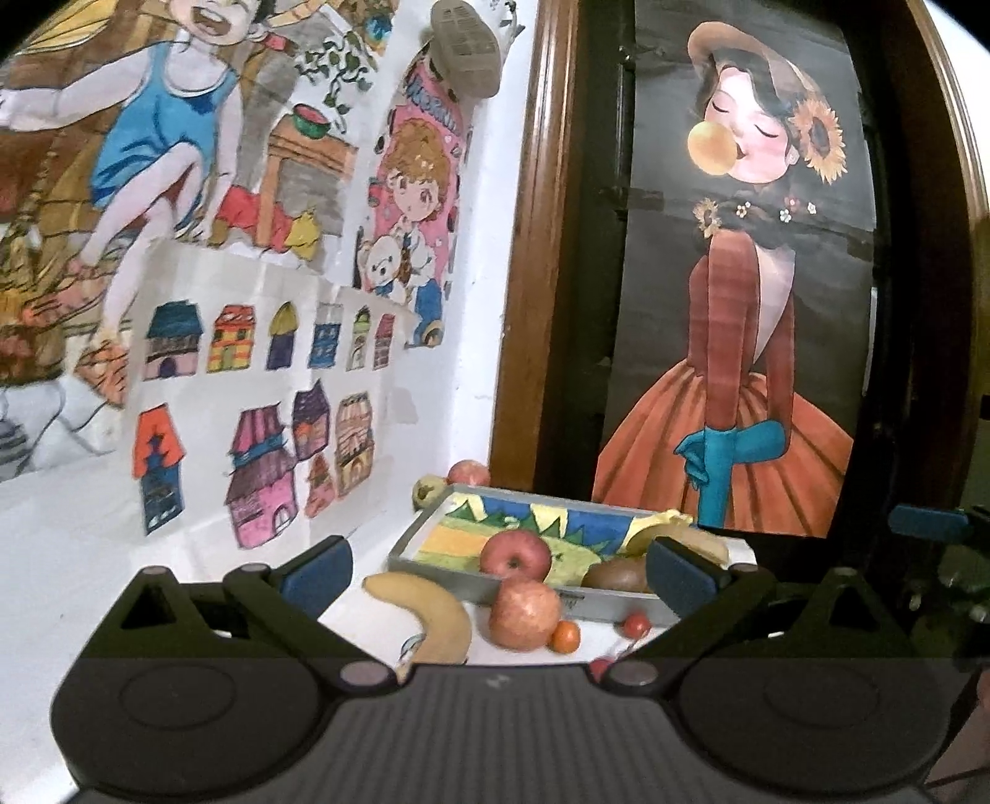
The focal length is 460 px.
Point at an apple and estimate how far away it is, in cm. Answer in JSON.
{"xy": [515, 555], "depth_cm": 42.8}
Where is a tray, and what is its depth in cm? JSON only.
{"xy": [432, 523], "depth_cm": 58.4}
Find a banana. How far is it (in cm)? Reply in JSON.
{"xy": [427, 611], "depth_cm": 37.4}
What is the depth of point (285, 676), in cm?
5.4
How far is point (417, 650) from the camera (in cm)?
32.5
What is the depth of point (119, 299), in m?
0.184
